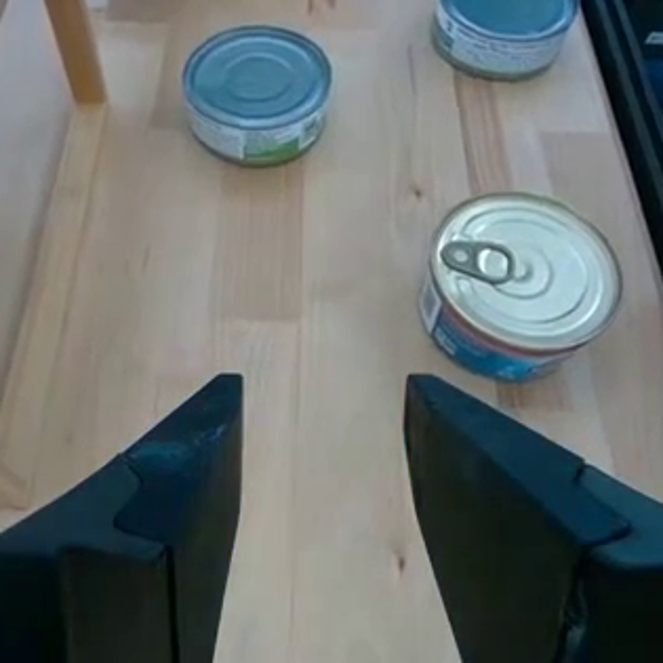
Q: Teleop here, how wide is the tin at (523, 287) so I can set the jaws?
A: 8.1cm
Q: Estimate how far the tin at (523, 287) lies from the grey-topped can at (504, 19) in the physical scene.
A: 20.0cm
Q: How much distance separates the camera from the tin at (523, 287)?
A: 30.6cm
